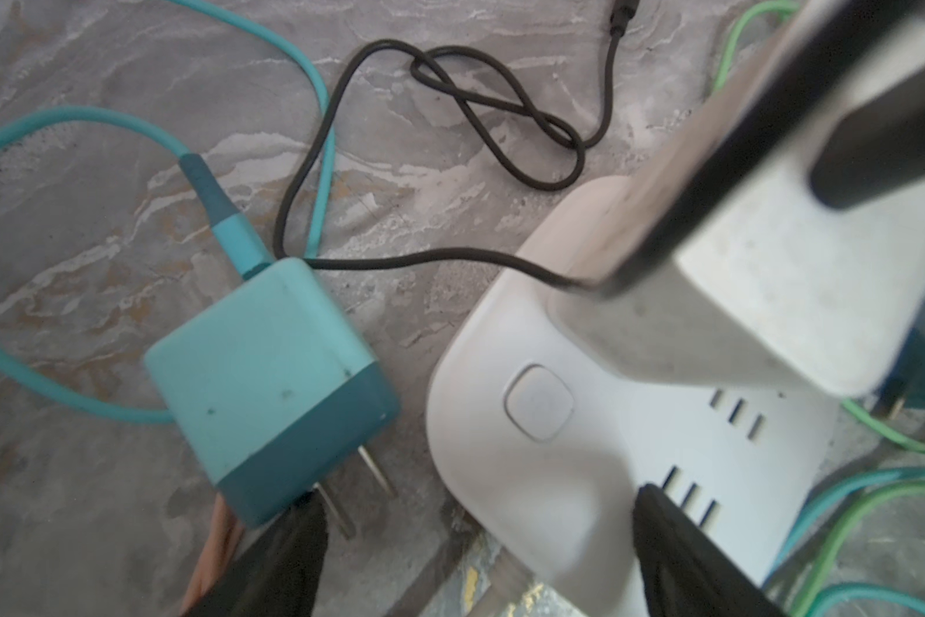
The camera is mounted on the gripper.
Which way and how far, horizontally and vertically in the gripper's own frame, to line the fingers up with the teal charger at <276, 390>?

Left by 4.4 cm, then up by 2.8 cm.

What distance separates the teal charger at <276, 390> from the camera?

About 8.7 cm.

